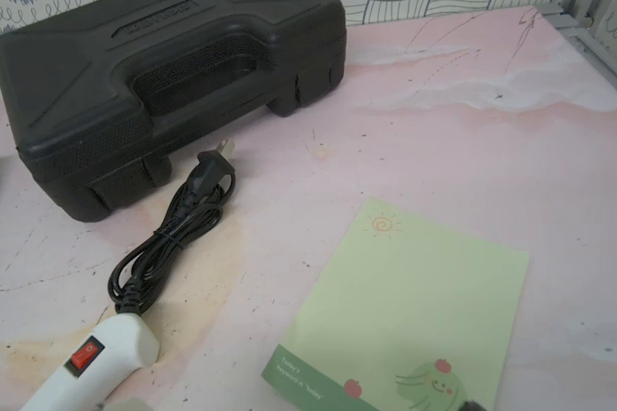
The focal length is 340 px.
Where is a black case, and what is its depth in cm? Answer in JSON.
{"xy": [137, 71], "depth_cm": 22.4}
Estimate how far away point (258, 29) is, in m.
0.236
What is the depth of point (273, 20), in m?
0.233
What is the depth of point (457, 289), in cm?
17.5
